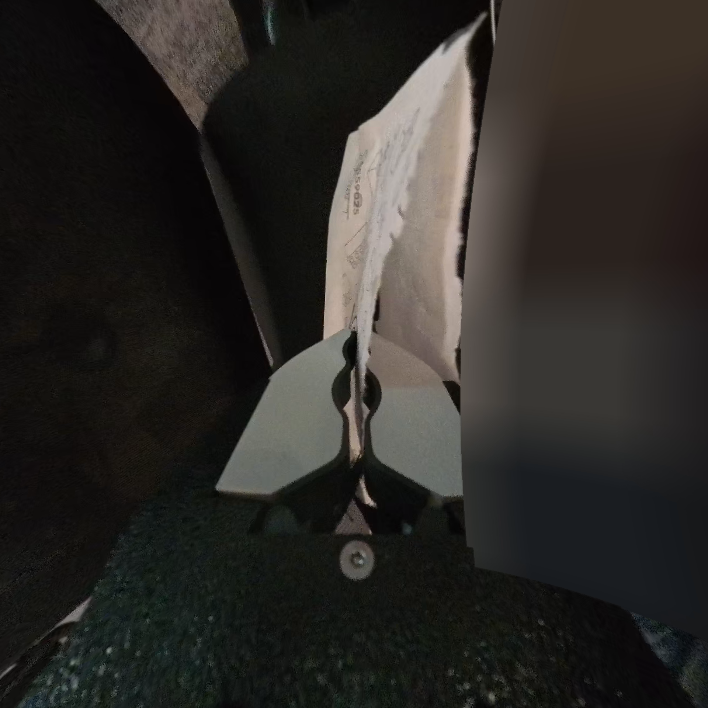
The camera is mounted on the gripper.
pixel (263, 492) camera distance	2.5 inches
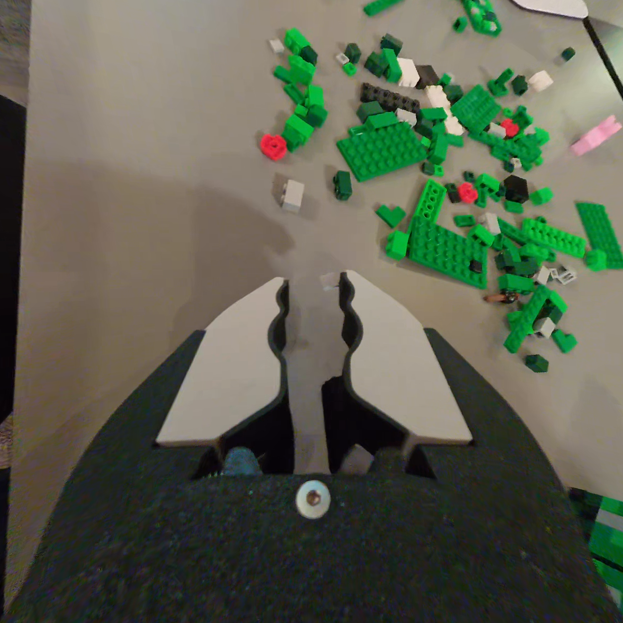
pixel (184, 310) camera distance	5.6 inches
